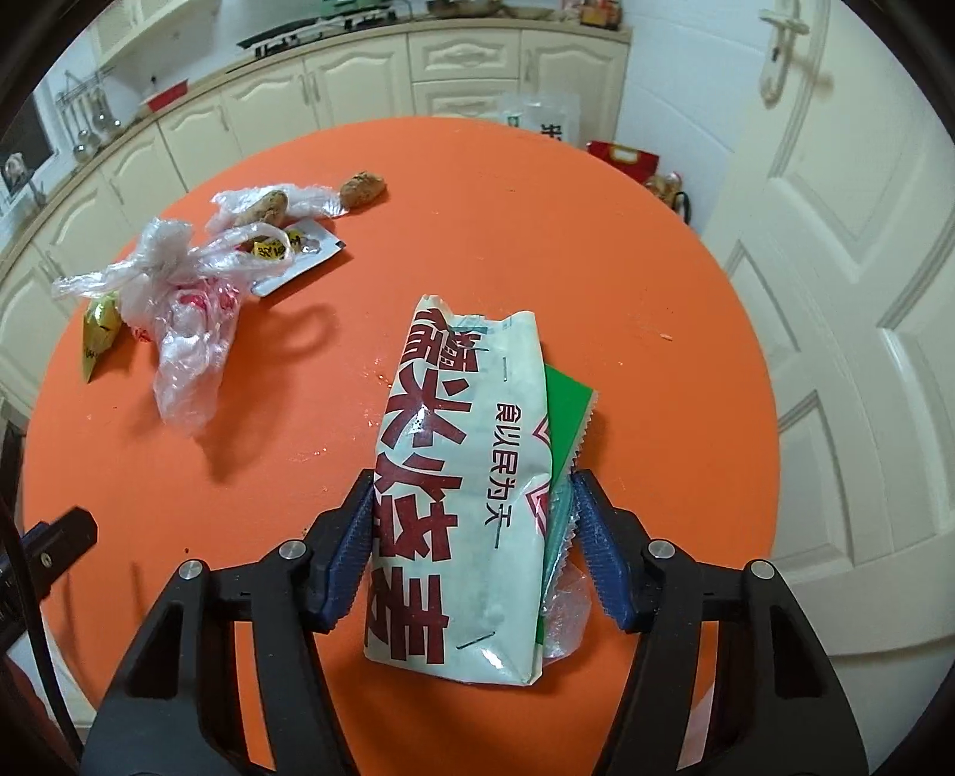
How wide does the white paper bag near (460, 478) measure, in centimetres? 4.9
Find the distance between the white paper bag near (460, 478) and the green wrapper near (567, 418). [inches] 1.6
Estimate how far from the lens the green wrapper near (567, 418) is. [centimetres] 11.5
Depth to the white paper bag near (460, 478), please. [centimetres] 10.0
